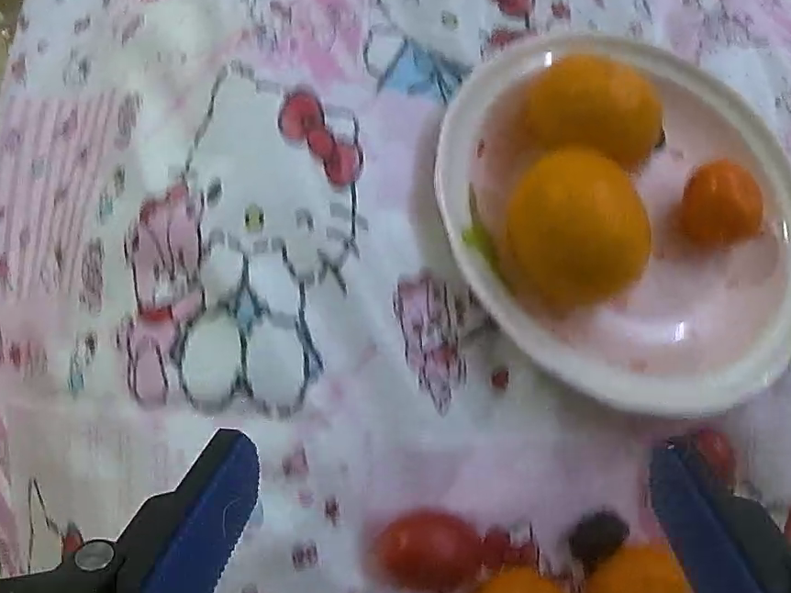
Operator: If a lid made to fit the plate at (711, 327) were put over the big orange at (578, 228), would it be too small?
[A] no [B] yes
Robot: [A]
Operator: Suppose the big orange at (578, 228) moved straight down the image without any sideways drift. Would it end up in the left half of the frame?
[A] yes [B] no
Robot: [B]
